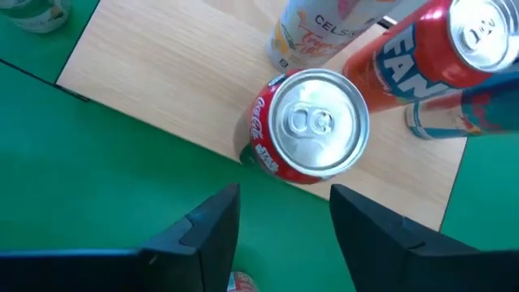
> If a level laser beam moves downward across the image from its top, which of the pale tall can at [319, 24] or the red cola can at [302, 134] does it cross first?
The pale tall can.
> Once the picture is rotated 180 degrees, which would have the larger top-origin y pixel value, the red cola can at [302, 134] or the pale tall can at [319, 24]?
The pale tall can.
